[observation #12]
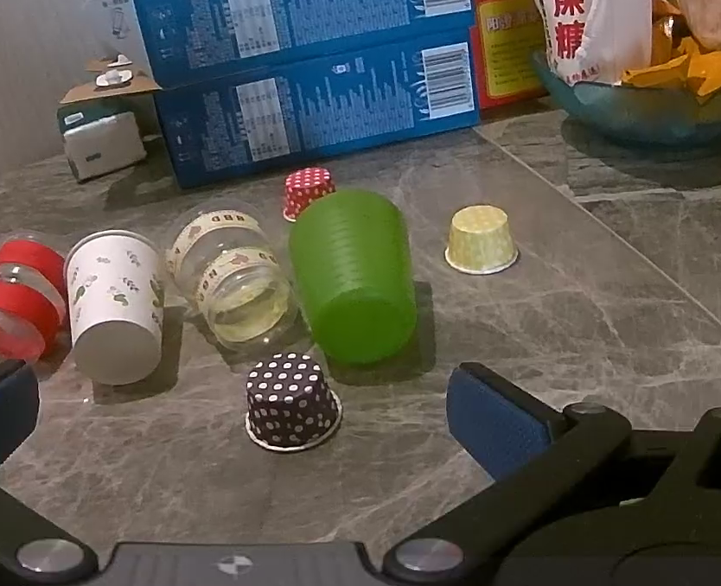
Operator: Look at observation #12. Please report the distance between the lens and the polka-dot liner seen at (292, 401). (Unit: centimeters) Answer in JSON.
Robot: {"value_cm": 30.5}
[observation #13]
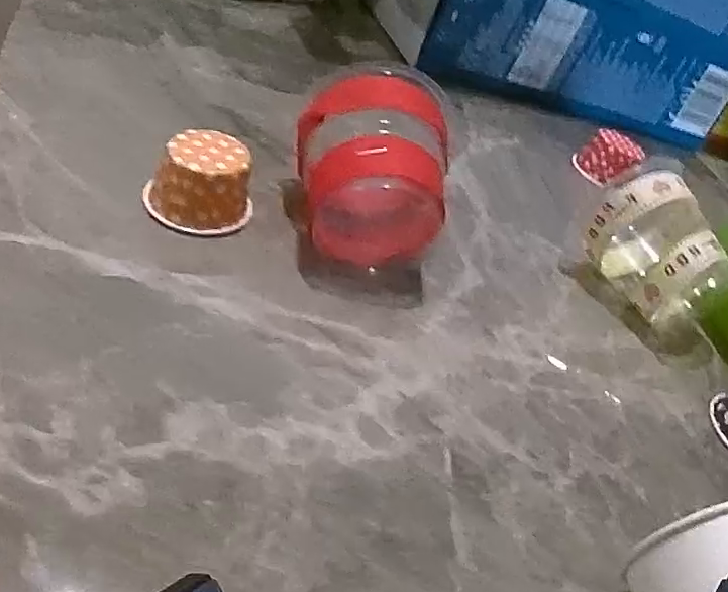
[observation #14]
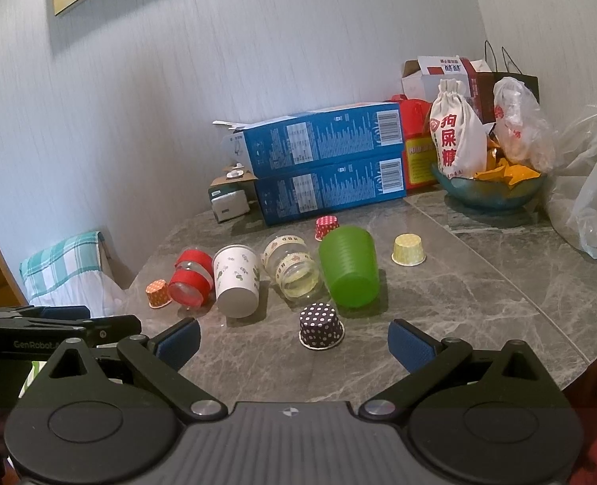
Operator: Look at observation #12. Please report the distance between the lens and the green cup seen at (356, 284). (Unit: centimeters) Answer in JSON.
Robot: {"value_cm": 33.3}
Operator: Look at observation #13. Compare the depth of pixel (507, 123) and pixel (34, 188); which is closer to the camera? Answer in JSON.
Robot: {"value": "pixel (34, 188)"}
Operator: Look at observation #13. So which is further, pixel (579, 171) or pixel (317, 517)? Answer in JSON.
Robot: {"value": "pixel (579, 171)"}
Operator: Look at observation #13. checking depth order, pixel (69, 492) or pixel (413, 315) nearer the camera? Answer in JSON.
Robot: {"value": "pixel (69, 492)"}
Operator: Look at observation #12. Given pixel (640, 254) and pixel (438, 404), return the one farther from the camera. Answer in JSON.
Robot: {"value": "pixel (640, 254)"}
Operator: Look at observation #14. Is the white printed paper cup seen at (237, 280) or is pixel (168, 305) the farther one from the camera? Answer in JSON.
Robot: {"value": "pixel (168, 305)"}
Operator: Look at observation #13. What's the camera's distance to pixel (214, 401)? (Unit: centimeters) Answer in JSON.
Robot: {"value_cm": 24.8}
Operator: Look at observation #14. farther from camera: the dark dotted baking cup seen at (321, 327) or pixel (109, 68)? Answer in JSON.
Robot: {"value": "pixel (109, 68)"}
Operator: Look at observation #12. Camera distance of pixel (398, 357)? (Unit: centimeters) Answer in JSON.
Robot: {"value_cm": 36.3}
